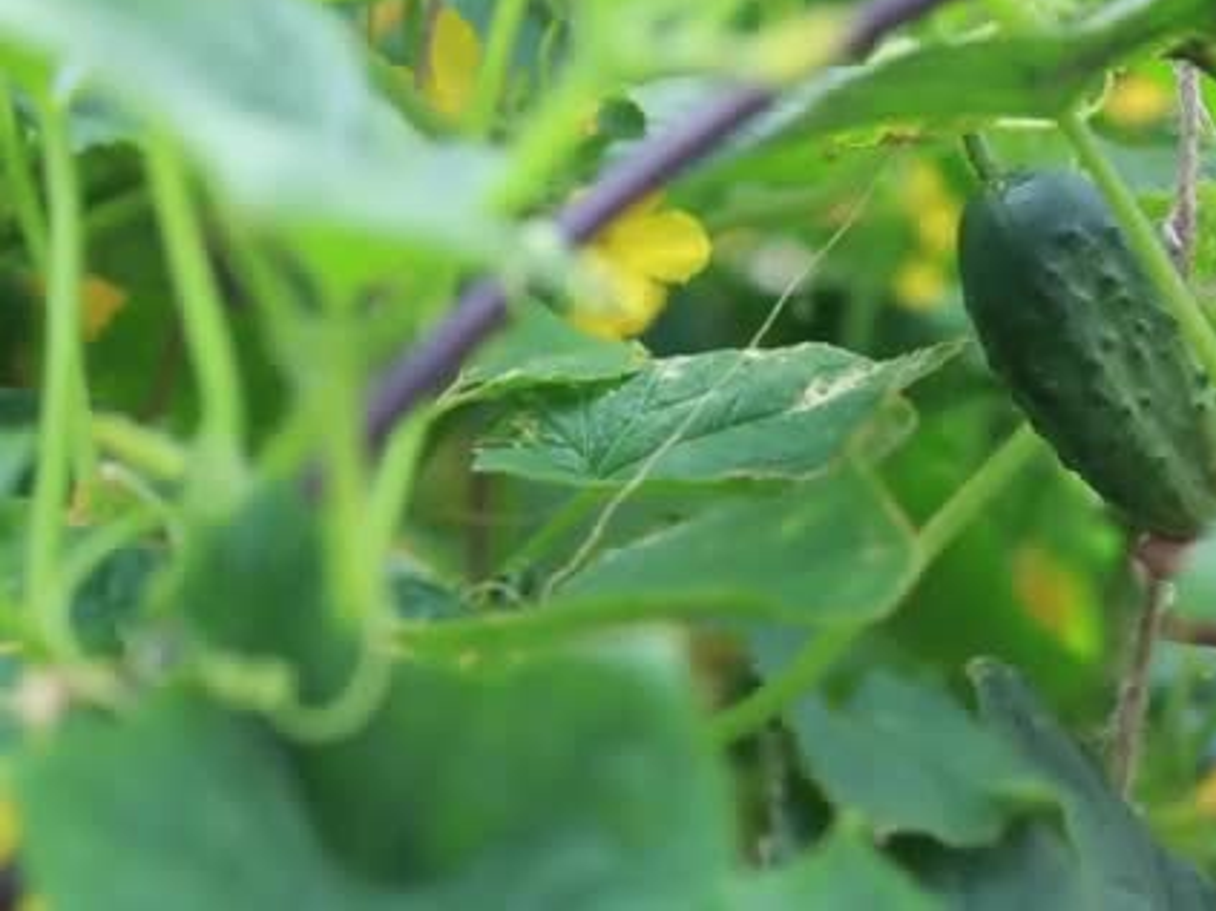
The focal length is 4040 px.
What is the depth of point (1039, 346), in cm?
104.1
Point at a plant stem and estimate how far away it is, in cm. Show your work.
Pixel: (56, 389)
Endpoints: (50, 648), (61, 107)
Apparent size = √((61 − 50)² + (648 − 107)²) = 541 px
True size ≈ 10.4 cm
Distance = focal length × true size ÷ apparent size = 4040 × 10.4 ÷ 541 = 77.7 cm
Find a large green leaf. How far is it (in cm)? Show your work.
Pixel: (728, 570)
Endpoints: (406, 639), (912, 535)
Apparent size = √((912 − 406)² + (639 − 535)²) = 517 px
True size ≈ 10.1 cm
Distance = focal length × true size ÷ apparent size = 4040 × 10.1 ÷ 517 = 78.9 cm
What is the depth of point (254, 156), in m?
0.63
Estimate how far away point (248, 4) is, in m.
0.69
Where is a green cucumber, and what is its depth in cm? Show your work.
Pixel: (1093, 352)
Endpoints: (993, 182), (1203, 530)
Apparent size = √((1203 − 993)² + (530 − 182)²) = 406 px
True size ≈ 10.6 cm
Distance = focal length × true size ÷ apparent size = 4040 × 10.6 ÷ 406 = 105.5 cm
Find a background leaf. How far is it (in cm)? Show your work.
Pixel: (705, 415)
Endpoints: (475, 461), (952, 352)
Apparent size = √((952 − 475)² + (461 − 352)²) = 489 px
True size ≈ 12.5 cm
Distance = focal length × true size ÷ apparent size = 4040 × 12.5 ÷ 489 = 103.3 cm
